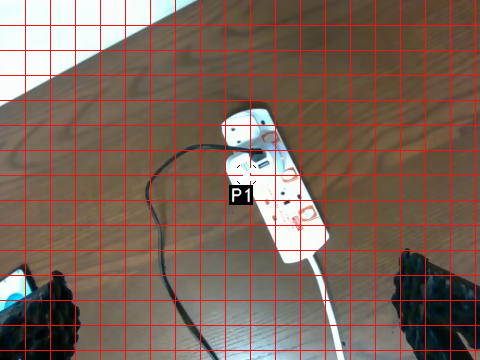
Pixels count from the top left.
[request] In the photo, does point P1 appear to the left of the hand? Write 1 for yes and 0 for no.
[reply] 0
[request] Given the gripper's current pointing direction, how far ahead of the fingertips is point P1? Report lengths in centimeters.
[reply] 29.0 cm
